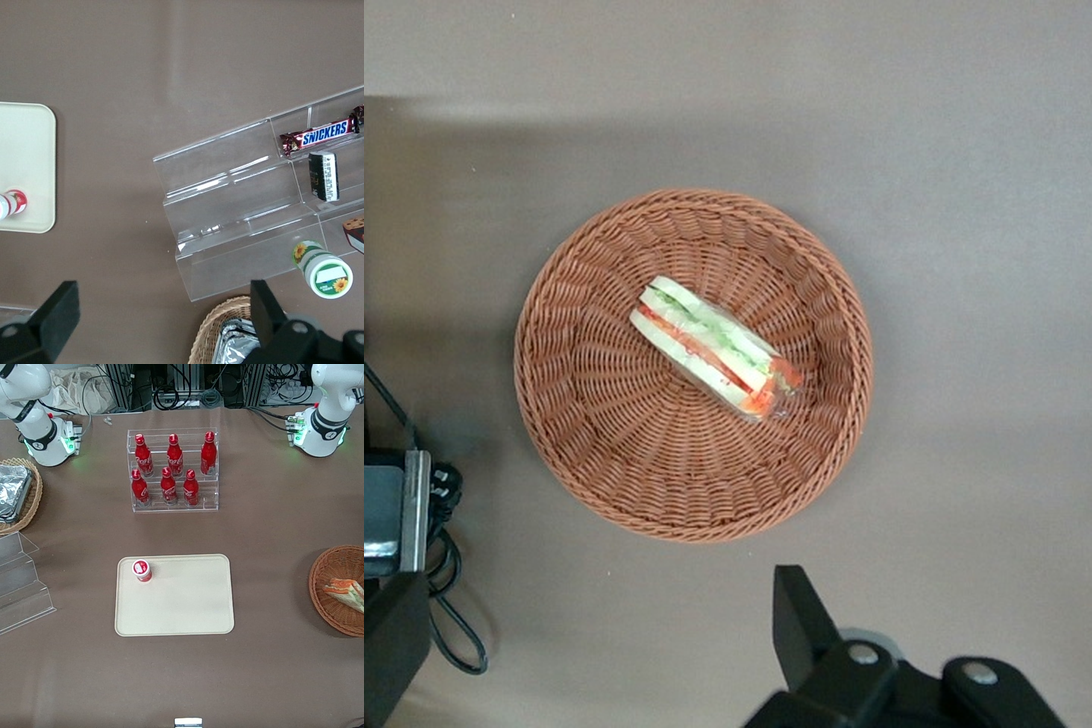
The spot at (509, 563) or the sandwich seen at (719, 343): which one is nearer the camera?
sandwich seen at (719, 343)
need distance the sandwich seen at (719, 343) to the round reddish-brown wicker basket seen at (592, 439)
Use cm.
18.0
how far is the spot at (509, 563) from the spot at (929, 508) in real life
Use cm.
41.3
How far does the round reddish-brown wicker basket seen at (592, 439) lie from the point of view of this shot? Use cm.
53.3
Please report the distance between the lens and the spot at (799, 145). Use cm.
50.2
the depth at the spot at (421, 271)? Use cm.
52.8
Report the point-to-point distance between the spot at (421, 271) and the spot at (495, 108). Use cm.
16.1
